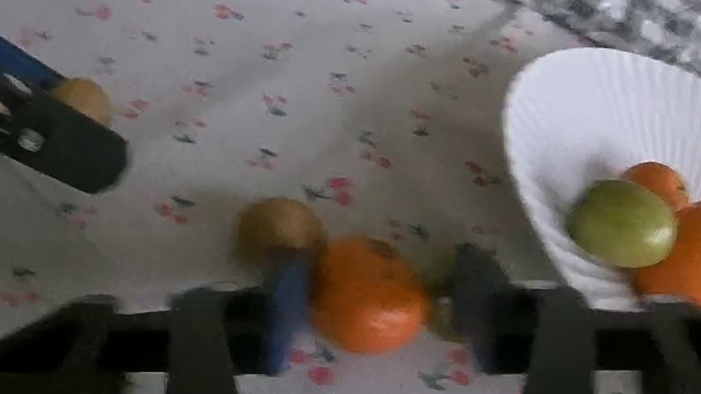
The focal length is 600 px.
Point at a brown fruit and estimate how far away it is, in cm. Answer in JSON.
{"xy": [271, 222], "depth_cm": 17.4}
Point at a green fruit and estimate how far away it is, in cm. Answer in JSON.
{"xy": [619, 222], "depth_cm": 17.6}
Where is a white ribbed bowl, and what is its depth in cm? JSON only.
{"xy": [588, 114], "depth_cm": 25.8}
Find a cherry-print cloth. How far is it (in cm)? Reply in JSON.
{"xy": [271, 49], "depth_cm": 28.0}
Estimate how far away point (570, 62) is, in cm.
26.5
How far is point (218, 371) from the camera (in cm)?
6.9
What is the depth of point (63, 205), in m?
0.176
